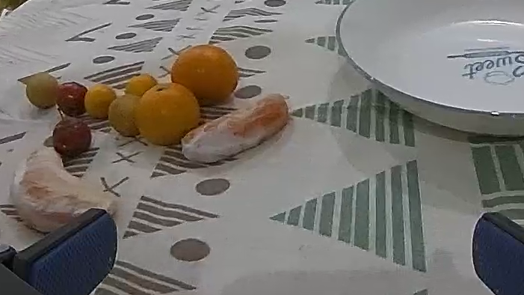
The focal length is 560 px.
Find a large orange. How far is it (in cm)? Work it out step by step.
Pixel: (207, 68)
Edges: (180, 53), (233, 90)
Span in the image = sqrt((233 - 180)**2 + (90 - 53)**2) = 65 px
Actual span ~ 4.2 cm
Depth = focal length * actual span / span in the image = 560 * 4.2 / 65 = 36.2 cm
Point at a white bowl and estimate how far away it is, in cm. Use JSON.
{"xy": [506, 51], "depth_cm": 36.3}
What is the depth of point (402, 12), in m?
0.397
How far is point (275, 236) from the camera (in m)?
0.255
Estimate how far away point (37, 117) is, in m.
0.379
